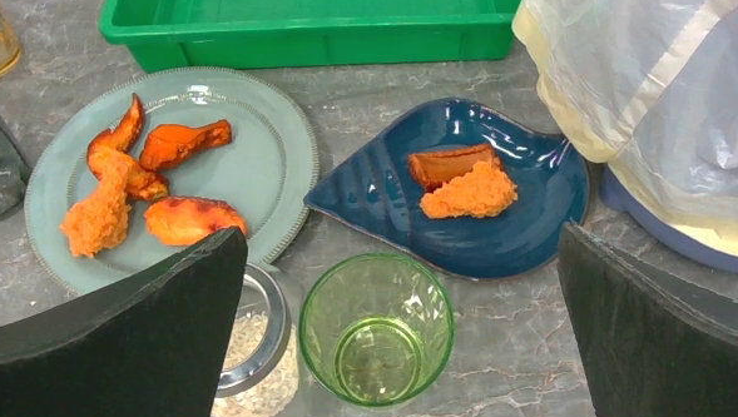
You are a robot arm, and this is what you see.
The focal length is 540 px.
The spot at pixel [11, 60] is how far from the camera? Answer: 0.509 metres
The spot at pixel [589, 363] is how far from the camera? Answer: 0.126 metres
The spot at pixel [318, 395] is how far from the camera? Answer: 0.366 metres
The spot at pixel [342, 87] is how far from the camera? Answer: 0.493 metres
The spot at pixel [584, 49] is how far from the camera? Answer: 0.300 metres
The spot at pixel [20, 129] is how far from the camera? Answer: 0.478 metres
